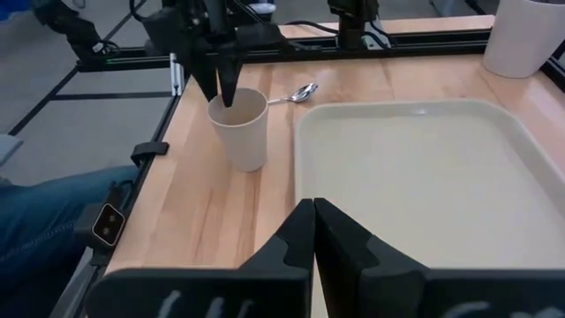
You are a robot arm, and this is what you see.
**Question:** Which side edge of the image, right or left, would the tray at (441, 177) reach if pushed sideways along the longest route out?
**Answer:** Left

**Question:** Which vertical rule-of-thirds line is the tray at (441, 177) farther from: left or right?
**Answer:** Left

